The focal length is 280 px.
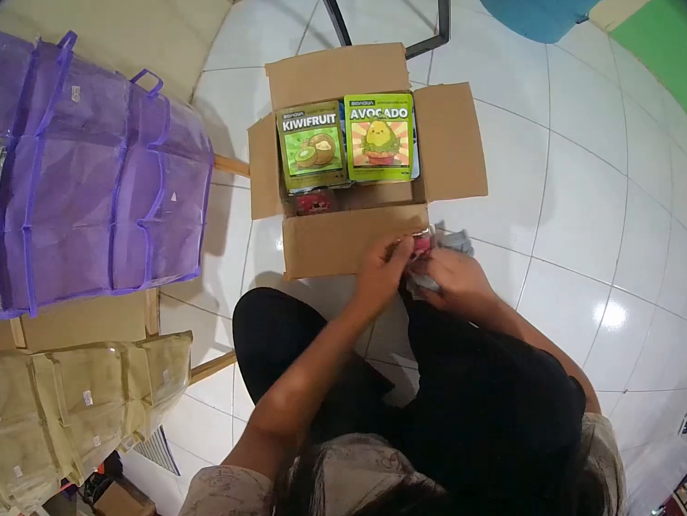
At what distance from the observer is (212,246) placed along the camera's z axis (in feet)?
1.97

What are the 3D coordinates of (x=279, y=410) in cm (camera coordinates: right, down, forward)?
(-8.2, 19.5, 31.9)

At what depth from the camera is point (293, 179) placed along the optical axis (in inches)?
18.67

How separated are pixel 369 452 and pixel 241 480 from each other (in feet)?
0.44

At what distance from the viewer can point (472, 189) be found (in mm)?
381

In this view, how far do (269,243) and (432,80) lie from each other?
56.3cm

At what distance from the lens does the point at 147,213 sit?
30.4cm

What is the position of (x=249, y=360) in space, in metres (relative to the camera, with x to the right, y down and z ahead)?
(-0.164, 0.176, 0.447)

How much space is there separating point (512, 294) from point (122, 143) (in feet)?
2.40

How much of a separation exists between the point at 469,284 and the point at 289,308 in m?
0.30

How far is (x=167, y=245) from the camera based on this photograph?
373 mm

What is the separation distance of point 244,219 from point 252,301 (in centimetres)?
20.1

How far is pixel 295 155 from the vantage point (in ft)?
1.52

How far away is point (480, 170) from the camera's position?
0.37m

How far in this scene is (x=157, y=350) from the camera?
1.138 feet

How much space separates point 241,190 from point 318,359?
0.41 metres

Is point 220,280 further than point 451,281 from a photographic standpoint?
Yes

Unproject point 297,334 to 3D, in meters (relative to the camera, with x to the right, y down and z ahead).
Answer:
(-0.081, 0.132, 0.475)

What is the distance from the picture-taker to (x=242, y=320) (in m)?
0.46

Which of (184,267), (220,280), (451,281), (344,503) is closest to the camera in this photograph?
(344,503)

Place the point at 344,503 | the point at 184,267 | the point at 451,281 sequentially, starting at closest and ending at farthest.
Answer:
the point at 344,503 → the point at 451,281 → the point at 184,267

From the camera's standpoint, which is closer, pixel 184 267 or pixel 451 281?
pixel 451 281
